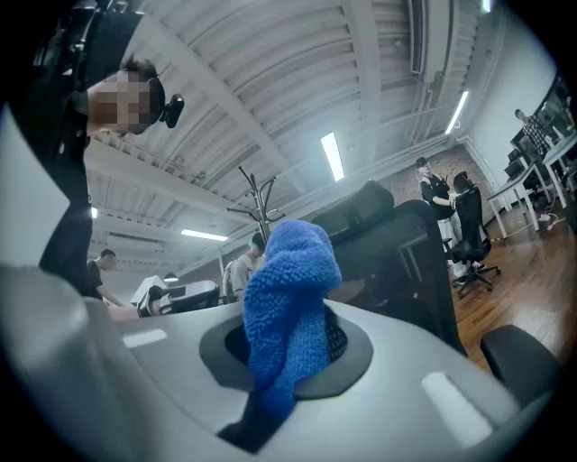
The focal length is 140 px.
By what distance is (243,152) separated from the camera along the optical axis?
1858 millimetres

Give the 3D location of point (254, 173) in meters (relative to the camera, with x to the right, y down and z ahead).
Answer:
(-0.632, -0.989, 2.325)

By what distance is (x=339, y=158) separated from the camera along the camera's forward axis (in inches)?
70.25

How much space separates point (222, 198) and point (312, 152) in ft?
6.463

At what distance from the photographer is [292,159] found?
221.6cm

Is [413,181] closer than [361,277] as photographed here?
No

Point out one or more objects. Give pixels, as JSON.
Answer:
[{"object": "blue microfibre cloth", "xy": [287, 298]}]

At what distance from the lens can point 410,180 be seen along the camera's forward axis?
227.3 centimetres

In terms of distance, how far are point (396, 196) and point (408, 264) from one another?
117.05 inches

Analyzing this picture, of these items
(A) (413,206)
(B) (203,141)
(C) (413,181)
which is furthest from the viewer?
(C) (413,181)

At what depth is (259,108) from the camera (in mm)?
1323

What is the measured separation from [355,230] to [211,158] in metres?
2.152

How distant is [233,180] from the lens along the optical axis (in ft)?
7.552

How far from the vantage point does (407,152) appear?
2.030 metres

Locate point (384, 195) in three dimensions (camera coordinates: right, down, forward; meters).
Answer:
(0.307, -0.107, 0.384)

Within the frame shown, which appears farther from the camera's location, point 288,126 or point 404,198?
point 404,198

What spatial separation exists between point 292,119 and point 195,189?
6.314 feet

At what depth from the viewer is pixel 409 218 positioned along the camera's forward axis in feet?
1.124
